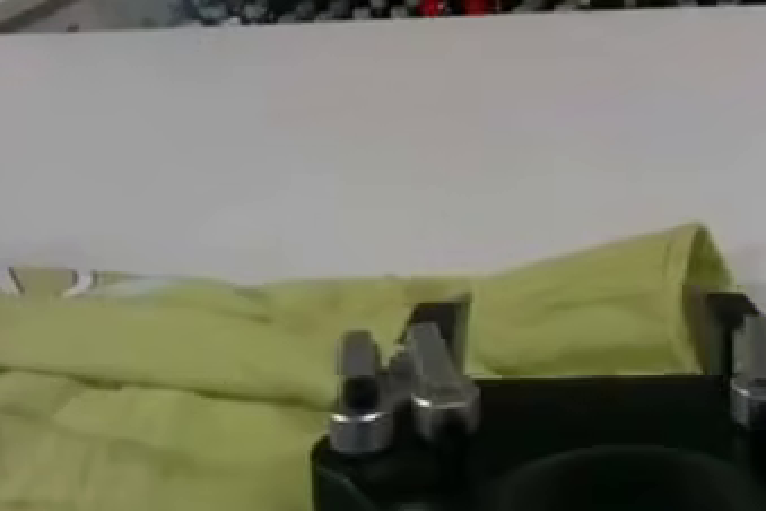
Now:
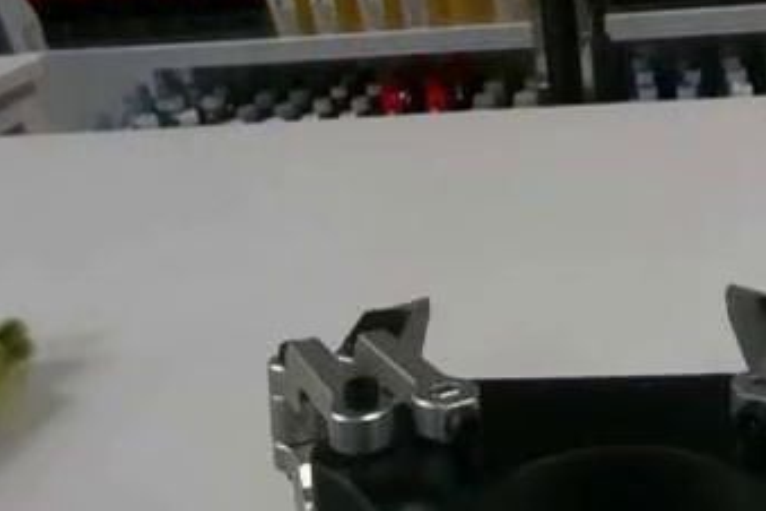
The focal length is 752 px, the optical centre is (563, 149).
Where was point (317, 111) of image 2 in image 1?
[357, 20]
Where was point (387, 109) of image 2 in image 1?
[425, 15]
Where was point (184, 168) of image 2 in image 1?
[240, 64]
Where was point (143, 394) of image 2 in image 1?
[219, 265]
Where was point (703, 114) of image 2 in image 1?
[750, 20]
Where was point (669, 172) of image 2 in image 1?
[716, 76]
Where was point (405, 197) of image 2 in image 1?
[456, 94]
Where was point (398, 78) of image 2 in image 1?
out of view
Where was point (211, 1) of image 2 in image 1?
out of view
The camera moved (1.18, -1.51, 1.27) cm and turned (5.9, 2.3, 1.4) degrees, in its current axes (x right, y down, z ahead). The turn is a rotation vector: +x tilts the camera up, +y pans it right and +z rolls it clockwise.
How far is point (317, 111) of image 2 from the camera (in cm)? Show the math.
Same point in image 1: (357, 20)
Lens distortion: small
Corrected for the turn = (357, 20) rotated by (-5.9, -2.3, -1.4) degrees = (325, 103)
Parallax in x = 325 − 317 = 8 px, too small to triangulate
Depth ≈ 129.4 cm
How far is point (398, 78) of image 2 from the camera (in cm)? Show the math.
Same point in image 1: out of view, so can't triangulate
Depth ≈ 128.2 cm
